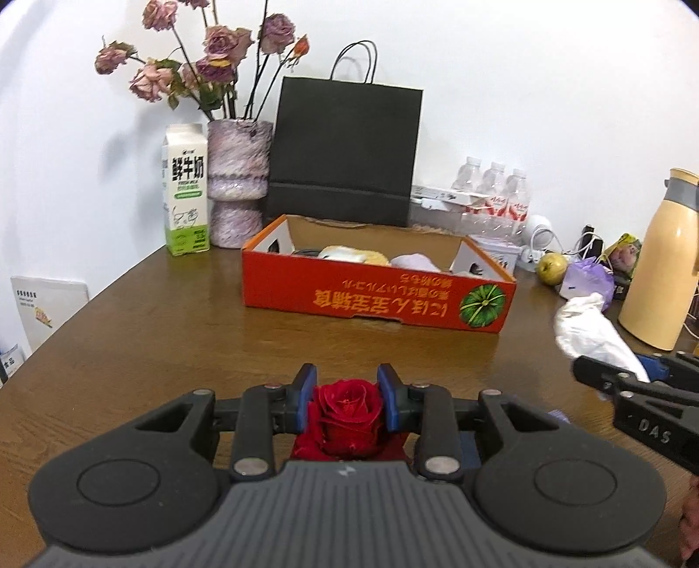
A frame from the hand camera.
Could you check which is nearer to the camera, point 296,71 or point 409,394?
Point 409,394.
Work out how far point 79,260 is from point 482,87. In cm, please. A rough figure will do.
111 cm.
I'm wondering how far point 83,222 is from point 222,161. In cm, please. A rough figure will do.
50 cm.
